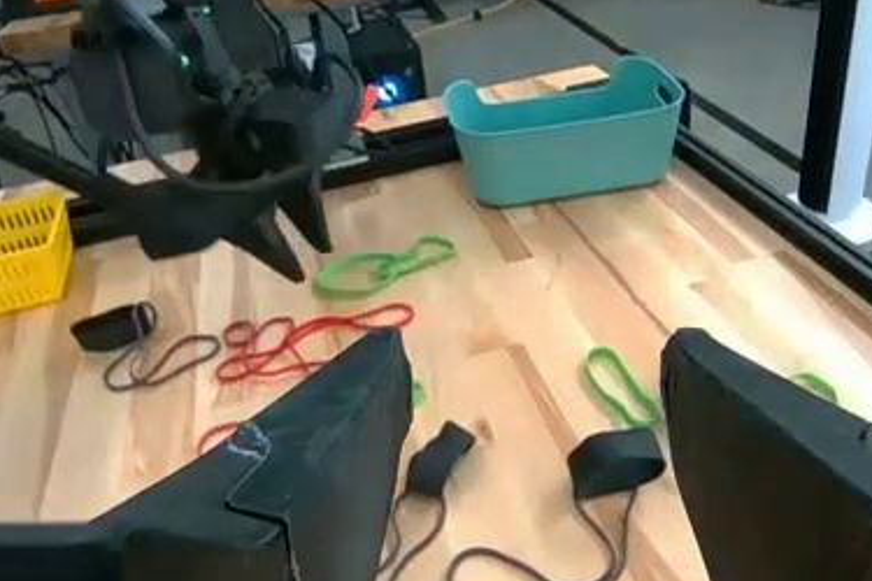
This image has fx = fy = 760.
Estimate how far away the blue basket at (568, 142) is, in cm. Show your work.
Physical span ~ 18.4 cm
Opposite edges: (458, 147), (677, 115)
Span in the image = sqrt((677 - 458)**2 + (147 - 115)**2) = 221 px
Depth = focal length * physical span / span in the image = 760 * 18.4 / 221 = 63.3 cm
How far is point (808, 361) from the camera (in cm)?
46.0
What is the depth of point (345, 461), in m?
0.073
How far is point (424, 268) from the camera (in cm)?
59.0
